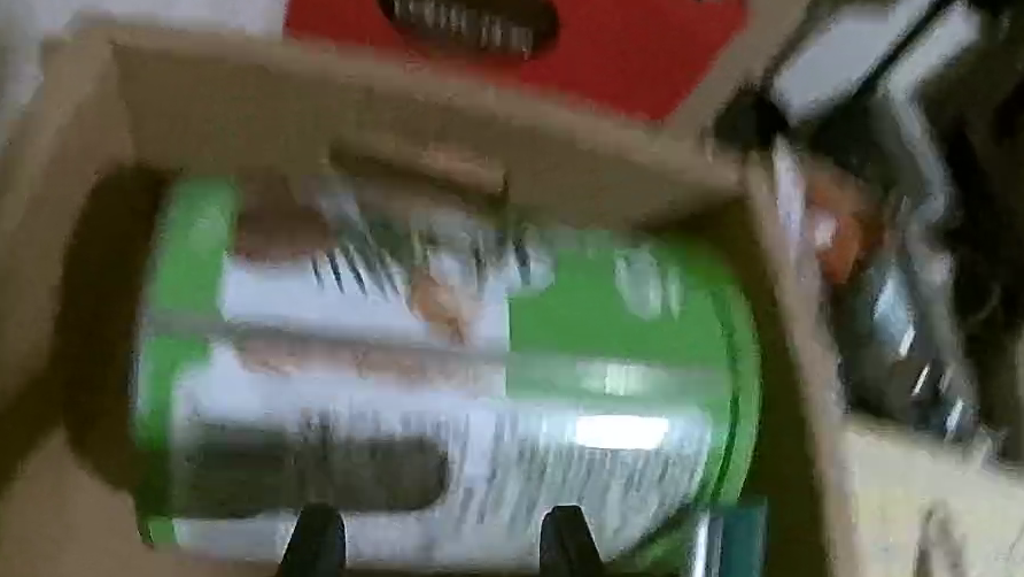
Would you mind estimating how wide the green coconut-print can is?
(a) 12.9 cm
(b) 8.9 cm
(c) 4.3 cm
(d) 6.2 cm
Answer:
(b)
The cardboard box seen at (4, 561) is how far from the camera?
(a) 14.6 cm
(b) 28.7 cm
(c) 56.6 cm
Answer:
(a)
